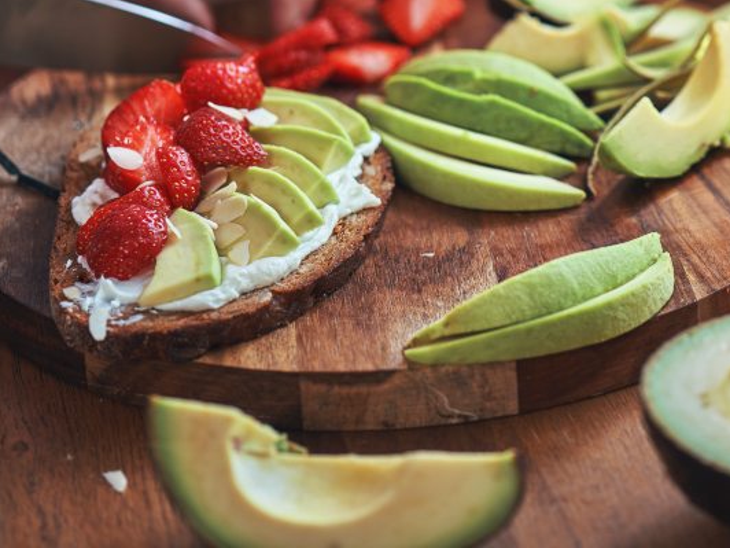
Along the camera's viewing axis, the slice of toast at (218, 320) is 69.7 centimetres out.
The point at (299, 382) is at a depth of 69.2 centimetres.
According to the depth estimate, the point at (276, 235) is 72.2 centimetres from the camera.
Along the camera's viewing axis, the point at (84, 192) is 76.1 centimetres out.
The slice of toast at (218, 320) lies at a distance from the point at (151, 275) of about 3.0 centimetres.
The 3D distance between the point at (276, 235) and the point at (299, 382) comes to 5.3 centimetres.
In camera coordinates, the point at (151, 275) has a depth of 71.0 centimetres.
